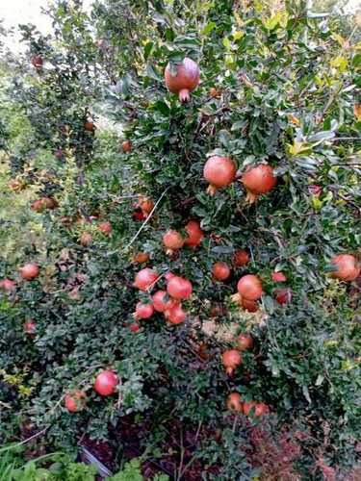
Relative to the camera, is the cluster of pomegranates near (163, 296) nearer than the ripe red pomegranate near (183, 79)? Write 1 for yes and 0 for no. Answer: 0
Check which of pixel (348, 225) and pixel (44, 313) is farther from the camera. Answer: Pixel (44, 313).
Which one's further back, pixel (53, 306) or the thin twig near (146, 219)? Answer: Pixel (53, 306).
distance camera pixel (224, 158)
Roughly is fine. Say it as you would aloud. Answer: Five feet.
